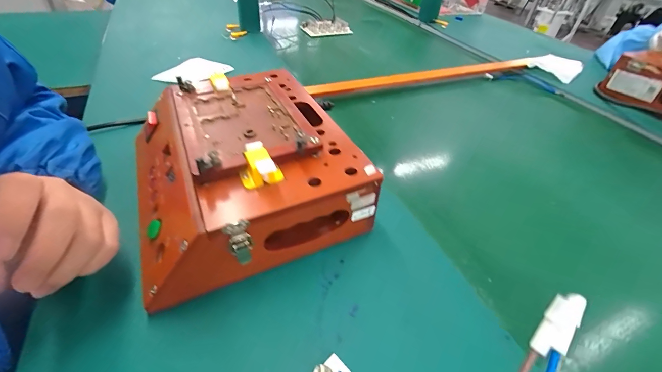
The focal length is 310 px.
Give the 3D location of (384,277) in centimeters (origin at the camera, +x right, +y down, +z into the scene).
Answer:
(5.0, 8.4, 28.3)

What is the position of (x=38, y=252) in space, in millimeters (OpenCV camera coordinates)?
(-180, 41, 189)

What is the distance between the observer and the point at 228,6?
1591mm

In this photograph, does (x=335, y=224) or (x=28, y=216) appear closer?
(x=28, y=216)

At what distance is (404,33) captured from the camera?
3.138 ft

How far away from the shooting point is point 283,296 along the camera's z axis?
26.7 centimetres

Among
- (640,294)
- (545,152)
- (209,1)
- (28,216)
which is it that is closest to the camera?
(28,216)

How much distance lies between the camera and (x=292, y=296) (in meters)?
0.27

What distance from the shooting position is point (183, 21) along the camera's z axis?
5.062 ft

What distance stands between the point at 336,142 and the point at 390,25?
0.88 m

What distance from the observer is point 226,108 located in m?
0.33

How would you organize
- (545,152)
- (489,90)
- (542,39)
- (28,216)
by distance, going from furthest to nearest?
(542,39)
(489,90)
(545,152)
(28,216)

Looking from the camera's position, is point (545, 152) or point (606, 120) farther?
point (606, 120)

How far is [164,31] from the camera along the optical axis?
4.986ft

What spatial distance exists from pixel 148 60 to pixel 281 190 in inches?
63.92

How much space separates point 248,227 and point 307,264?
3.04 inches

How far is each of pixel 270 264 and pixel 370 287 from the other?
0.303 ft

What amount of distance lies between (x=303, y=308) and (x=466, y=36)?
1.01 meters

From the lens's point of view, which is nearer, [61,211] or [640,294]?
[61,211]

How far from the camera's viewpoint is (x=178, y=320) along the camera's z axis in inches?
9.72

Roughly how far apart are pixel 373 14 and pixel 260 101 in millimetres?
893

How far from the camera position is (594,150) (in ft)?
1.52

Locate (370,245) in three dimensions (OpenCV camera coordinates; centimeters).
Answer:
(3.9, 6.0, 30.9)
